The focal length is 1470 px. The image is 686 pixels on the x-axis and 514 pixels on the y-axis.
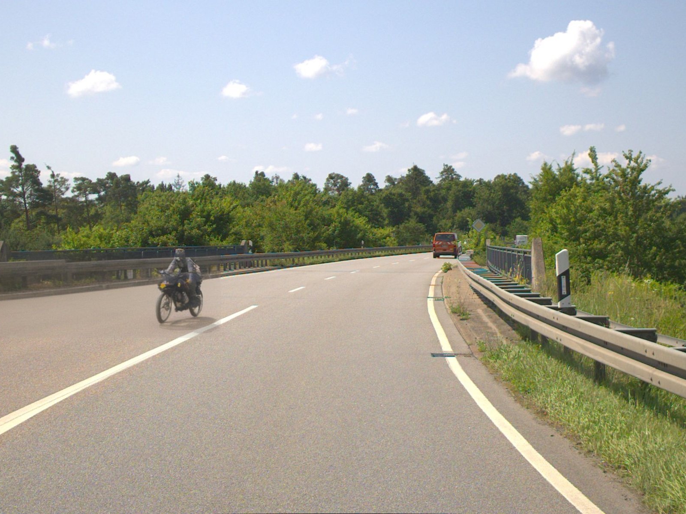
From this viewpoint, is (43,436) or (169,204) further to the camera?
(169,204)

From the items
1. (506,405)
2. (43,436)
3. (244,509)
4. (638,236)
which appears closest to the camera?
(244,509)

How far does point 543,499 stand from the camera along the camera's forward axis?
8.57 metres

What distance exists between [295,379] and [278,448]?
4803mm

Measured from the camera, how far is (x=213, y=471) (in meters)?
9.35

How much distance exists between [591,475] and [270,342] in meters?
11.2

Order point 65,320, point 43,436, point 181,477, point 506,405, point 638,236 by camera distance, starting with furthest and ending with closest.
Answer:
point 638,236, point 65,320, point 506,405, point 43,436, point 181,477

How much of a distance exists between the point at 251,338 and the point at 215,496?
12.8m

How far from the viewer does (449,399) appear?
45.1ft

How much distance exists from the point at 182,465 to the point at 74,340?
449 inches

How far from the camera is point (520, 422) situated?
12237 mm

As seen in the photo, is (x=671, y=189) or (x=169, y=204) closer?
(x=671, y=189)

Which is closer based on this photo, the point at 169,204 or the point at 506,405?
the point at 506,405

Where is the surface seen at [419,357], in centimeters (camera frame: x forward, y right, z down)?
(1848, 96, 125)

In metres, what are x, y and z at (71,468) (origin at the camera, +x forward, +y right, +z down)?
(9.52, -1.76, 1.37)

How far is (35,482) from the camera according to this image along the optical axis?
29.6 feet

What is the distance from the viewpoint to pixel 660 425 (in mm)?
10536

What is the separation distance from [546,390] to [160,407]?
3.53 meters

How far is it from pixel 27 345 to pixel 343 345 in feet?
13.9

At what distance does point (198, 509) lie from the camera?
820cm

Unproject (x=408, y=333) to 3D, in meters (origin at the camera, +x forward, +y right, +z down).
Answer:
(22.51, 1.00, 1.16)

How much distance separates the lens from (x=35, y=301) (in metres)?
31.1

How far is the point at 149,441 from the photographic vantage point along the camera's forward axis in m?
10.8
